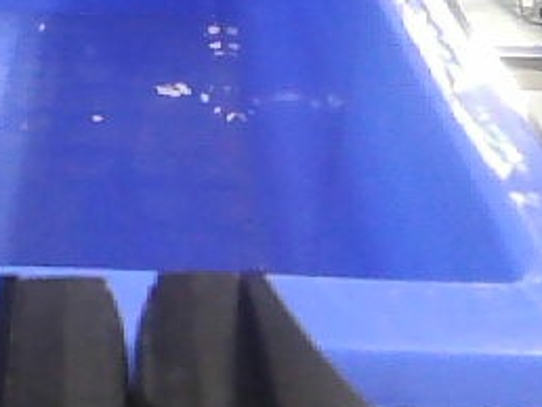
Compared to point (22,336), how much farther from the lens is point (269,236)?
A: 35.5 cm B: 56.2 cm C: 22.5 cm D: 14.2 cm
Answer:
A
what depth is point (284,59) at
A: 75.0 cm B: 43.5 cm
Answer:
B
From where this photo was taken, how far away is point (143,66)?
A: 100.0 cm B: 175.7 cm C: 32.4 cm D: 56.9 cm
Answer:
D
How far into the scene is point (255,200), counting from the camera?
A: 102.2 cm B: 47.8 cm
Answer:
B
i need the depth for point (318,332)
A: 16.4 cm B: 7.6 cm
Answer:
A
Give me the range from the camera to point (24,217).
A: 45.2 cm B: 82.4 cm C: 274.2 cm D: 150.3 cm
Answer:
A
How far does point (22,336) sit from point (318,332)?
A: 3.6 cm B: 7.0 cm
Answer:
B
